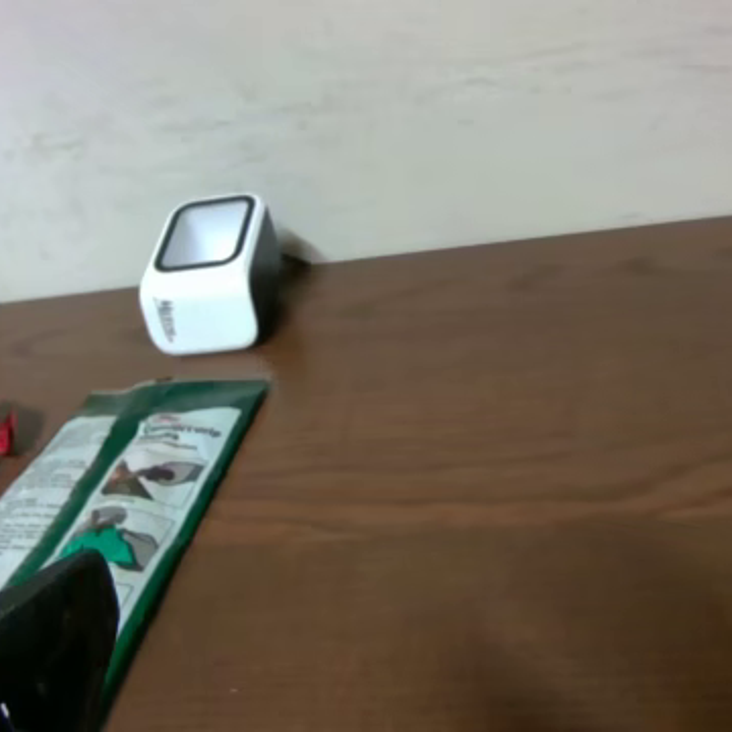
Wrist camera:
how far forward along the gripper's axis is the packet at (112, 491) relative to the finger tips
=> Roughly 22.5 cm.
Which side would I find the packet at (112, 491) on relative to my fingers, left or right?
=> Left!
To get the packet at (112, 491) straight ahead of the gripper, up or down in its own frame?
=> Down.
